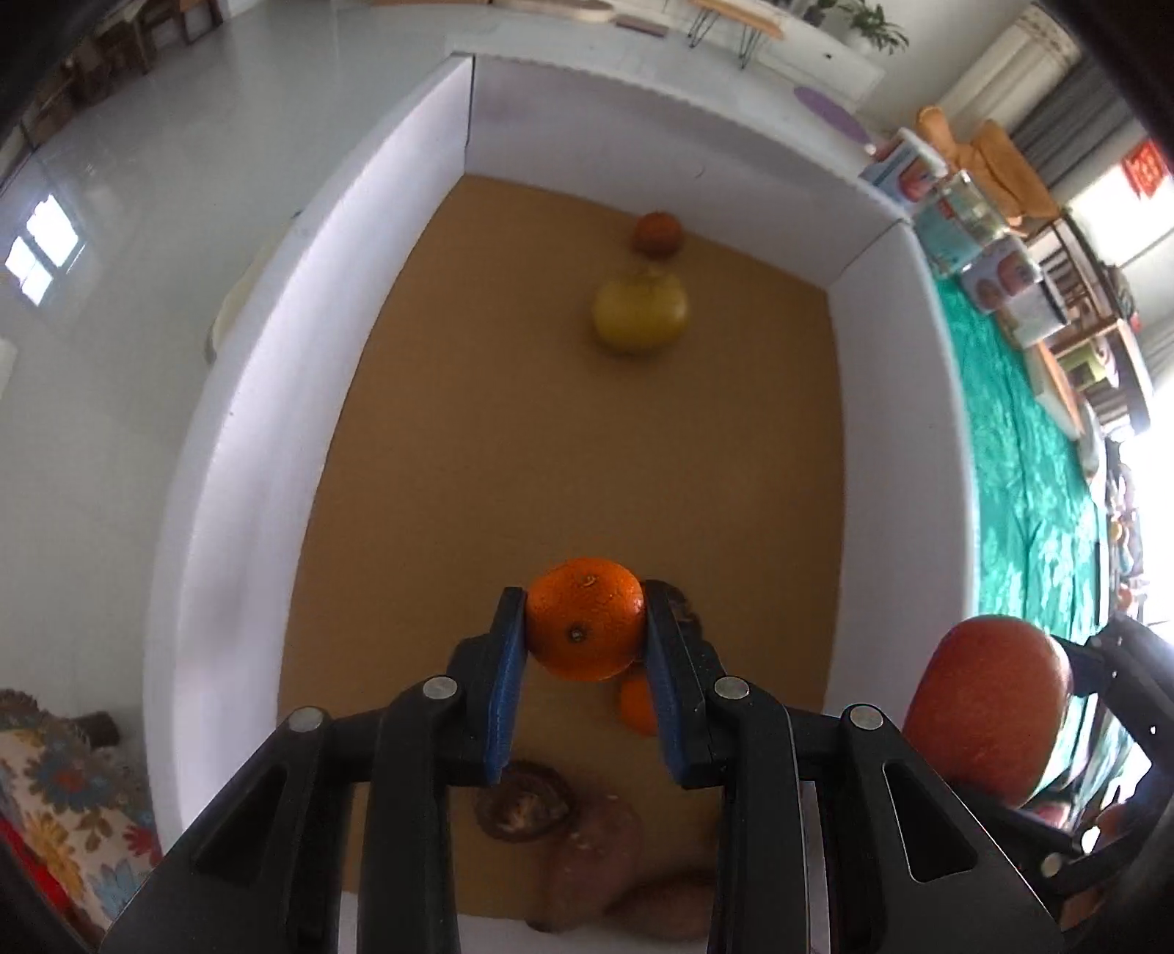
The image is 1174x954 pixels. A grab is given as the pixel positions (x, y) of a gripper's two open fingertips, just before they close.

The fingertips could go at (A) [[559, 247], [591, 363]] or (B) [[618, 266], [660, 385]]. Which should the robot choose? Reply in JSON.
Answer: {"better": "B", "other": "slips"}

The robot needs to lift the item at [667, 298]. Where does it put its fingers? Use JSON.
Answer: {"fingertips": [[577, 289], [690, 356]]}

